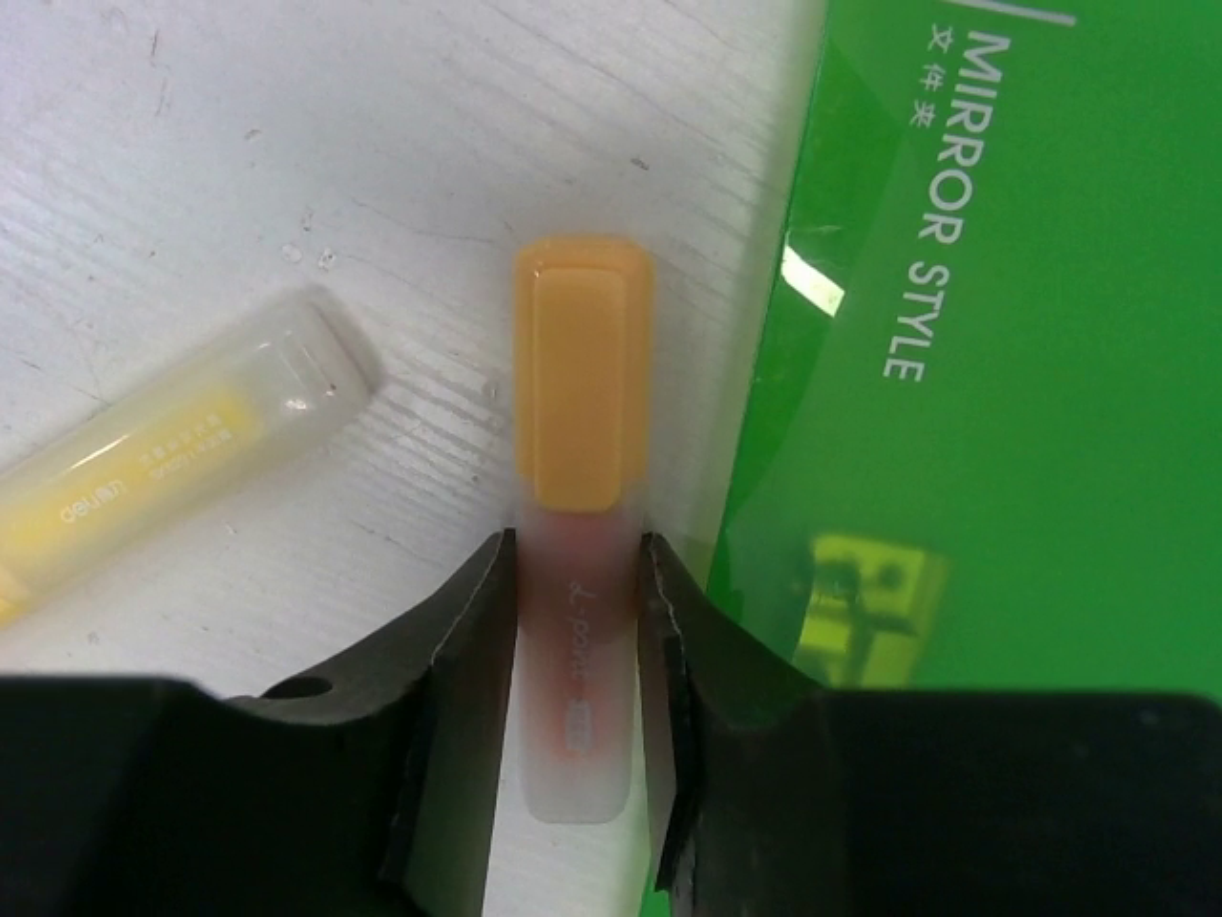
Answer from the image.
Moving the yellow highlighter at pixel (277,383) horizontally to reach the orange highlighter at pixel (583,329): right or left?
right

Is the 4 cm opening of the gripper too small for the orange highlighter at pixel (583,329)? True or false?
false

